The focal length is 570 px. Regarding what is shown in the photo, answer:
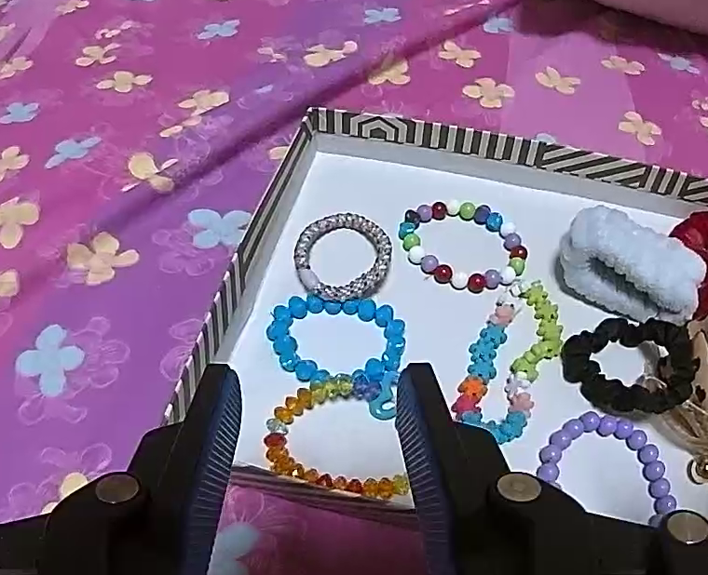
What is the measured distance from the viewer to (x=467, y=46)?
47.6 centimetres

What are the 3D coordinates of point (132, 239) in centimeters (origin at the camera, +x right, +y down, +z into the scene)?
(-13.2, -2.7, 32.3)

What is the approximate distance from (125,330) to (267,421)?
0.310ft

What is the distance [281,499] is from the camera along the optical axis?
237 millimetres

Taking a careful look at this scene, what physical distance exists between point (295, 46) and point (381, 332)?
0.301 metres

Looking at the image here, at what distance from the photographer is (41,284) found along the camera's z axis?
0.296m

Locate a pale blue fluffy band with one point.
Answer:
(633, 264)

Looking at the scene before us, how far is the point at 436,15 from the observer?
0.509 meters

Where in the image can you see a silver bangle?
[343, 254]

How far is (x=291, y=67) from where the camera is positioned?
0.439 meters

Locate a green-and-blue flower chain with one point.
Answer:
(521, 367)

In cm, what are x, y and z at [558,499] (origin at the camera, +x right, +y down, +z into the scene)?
(3.0, 3.2, 7.8)

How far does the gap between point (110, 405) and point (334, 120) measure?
0.711 feet

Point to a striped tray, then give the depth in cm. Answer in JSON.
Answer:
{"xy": [517, 151], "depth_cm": 33.8}

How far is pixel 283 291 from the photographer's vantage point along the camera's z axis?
11.97 inches

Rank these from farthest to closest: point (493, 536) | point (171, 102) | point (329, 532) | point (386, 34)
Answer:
point (386, 34), point (171, 102), point (329, 532), point (493, 536)

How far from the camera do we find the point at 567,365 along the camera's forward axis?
271 mm

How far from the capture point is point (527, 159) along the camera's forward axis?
34.1 centimetres

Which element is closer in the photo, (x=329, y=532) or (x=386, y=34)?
(x=329, y=532)

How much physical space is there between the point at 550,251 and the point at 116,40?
43.3 cm

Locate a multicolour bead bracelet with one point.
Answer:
(464, 247)

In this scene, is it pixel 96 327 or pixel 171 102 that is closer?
pixel 96 327

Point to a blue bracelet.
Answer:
(335,335)
